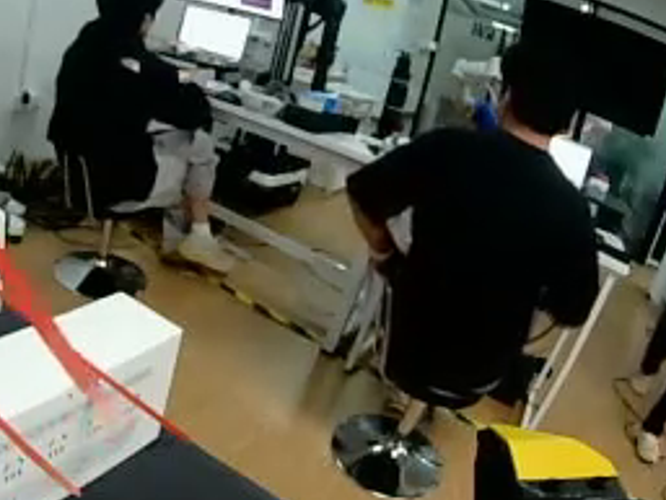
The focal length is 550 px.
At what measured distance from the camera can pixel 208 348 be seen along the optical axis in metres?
1.869

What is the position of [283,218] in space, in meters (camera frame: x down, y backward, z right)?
(-0.192, -3.377, -0.305)

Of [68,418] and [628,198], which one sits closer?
[68,418]

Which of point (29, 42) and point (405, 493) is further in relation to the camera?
point (29, 42)

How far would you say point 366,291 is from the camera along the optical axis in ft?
6.795

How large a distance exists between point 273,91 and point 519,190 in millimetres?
1305

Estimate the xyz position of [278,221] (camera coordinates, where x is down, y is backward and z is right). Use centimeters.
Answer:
(-17.1, -328.2, -32.8)

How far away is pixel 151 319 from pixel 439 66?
19.116 feet

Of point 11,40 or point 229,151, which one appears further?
point 229,151

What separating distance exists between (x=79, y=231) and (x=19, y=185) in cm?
43.5

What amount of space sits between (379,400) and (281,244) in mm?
1071

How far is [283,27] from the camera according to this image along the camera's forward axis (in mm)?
3019

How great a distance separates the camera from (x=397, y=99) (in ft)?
16.628

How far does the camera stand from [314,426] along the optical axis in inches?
65.90

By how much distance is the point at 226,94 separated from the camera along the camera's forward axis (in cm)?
210.1

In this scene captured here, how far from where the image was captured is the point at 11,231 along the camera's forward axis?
77.81 inches

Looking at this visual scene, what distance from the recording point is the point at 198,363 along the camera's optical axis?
177.0 cm
